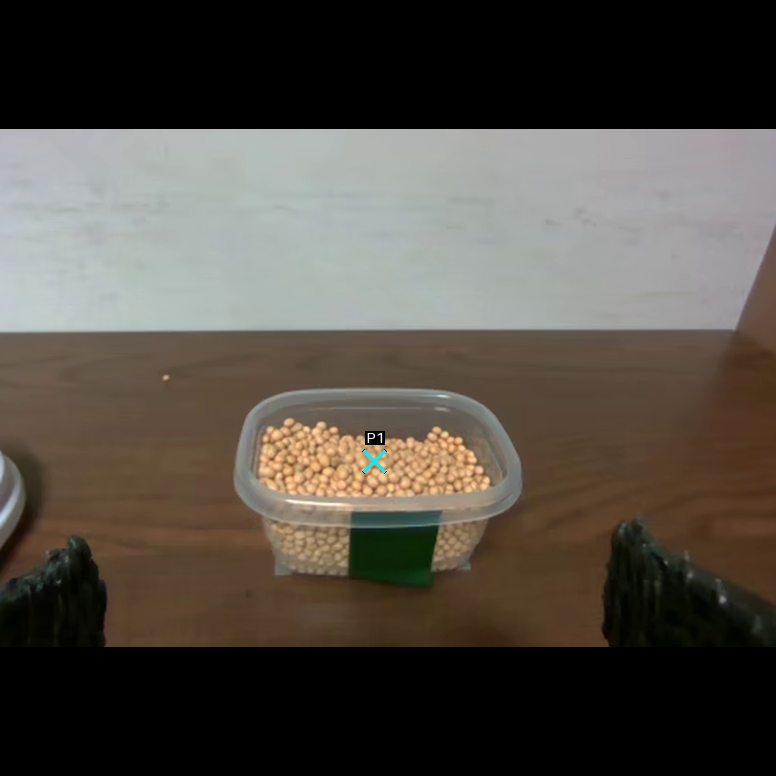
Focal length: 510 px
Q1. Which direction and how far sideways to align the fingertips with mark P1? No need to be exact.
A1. Right by 2 cm.

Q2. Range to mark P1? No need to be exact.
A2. 31 cm.

